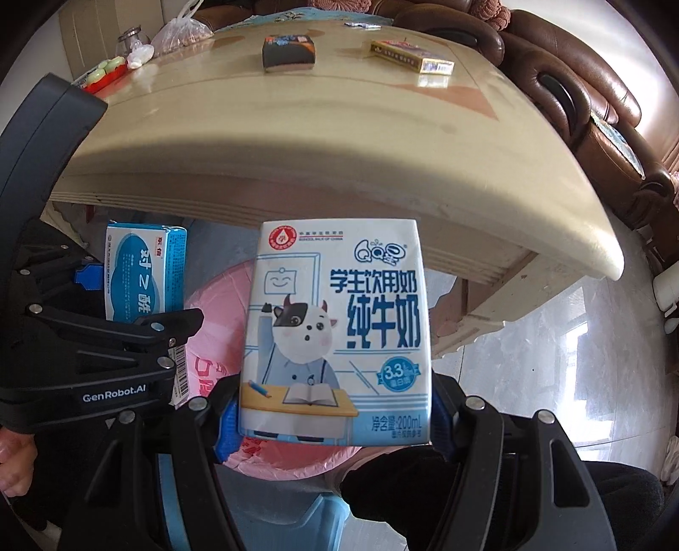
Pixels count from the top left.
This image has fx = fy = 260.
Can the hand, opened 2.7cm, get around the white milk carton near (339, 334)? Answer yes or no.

no

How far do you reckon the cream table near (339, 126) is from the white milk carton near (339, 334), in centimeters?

approximately 12.1cm

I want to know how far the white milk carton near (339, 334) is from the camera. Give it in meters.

approximately 0.084m

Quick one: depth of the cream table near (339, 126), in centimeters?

approximately 13.4cm

